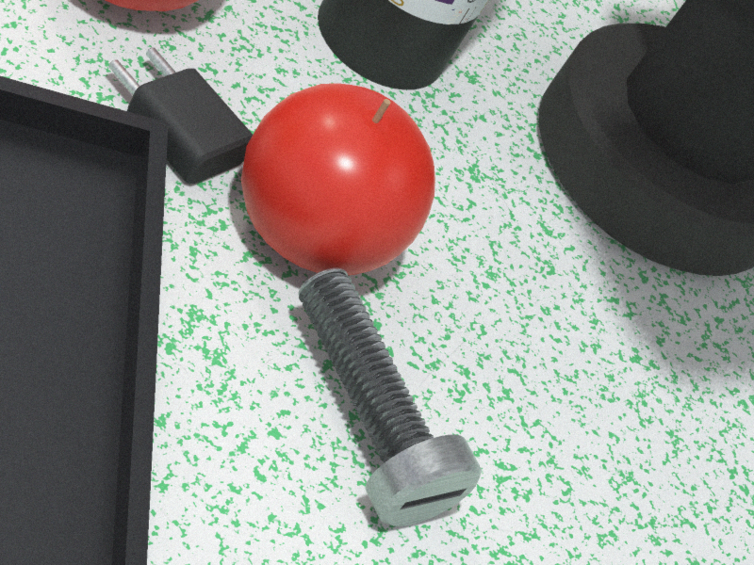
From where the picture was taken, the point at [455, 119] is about 746 mm away.
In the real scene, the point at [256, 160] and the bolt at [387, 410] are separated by 102 mm, point to point.
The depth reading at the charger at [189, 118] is 652 mm.
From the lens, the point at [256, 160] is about 622 mm away.
